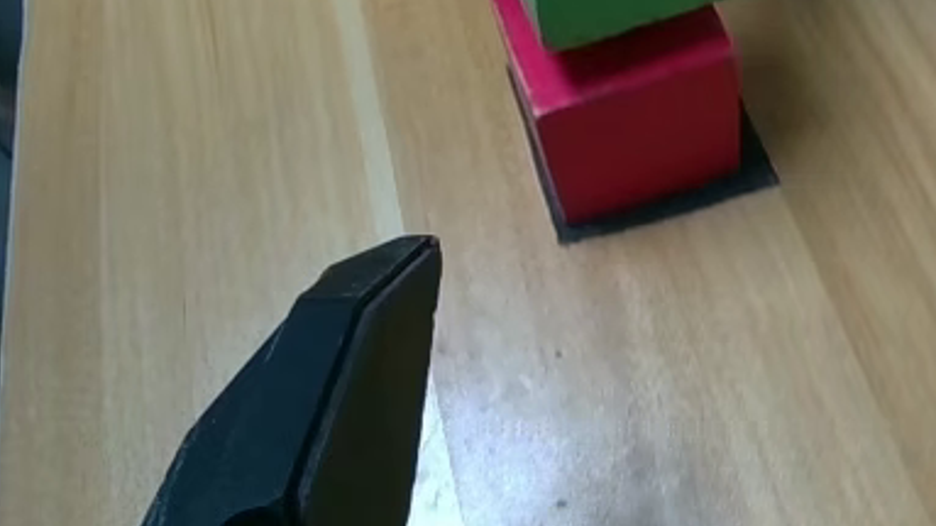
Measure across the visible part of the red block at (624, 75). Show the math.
True size ≈ 4.1 cm
Edge pixels: (519, 102), (735, 48)
Apparent size = √((735 − 519)² + (102 − 48)²) = 223 px
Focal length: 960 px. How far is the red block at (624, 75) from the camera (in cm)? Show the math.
Distance = focal length × true size ÷ apparent size = 960 × 4.1 ÷ 223 = 17.7 cm
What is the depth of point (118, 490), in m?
0.185
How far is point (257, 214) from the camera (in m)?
0.217
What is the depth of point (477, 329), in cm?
19.6
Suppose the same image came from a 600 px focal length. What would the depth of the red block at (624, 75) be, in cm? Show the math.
Distance = focal length × true size ÷ apparent size = 600 × 4.1 ÷ 223 = 11.0 cm
